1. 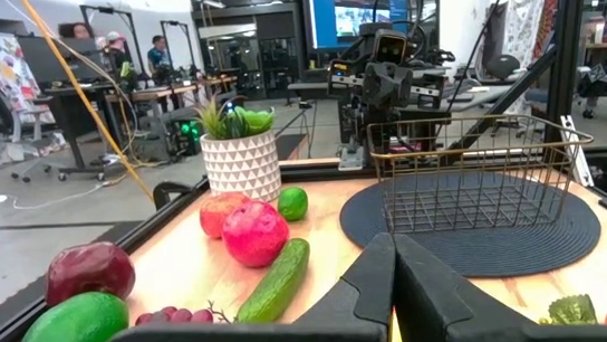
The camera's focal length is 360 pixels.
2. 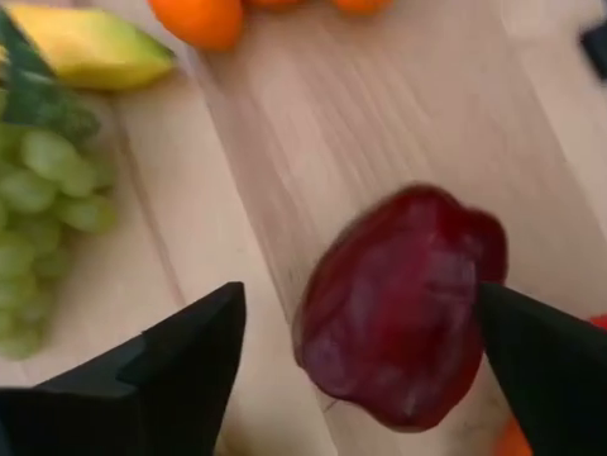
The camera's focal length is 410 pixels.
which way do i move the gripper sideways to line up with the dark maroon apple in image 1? left
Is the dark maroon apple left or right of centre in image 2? right
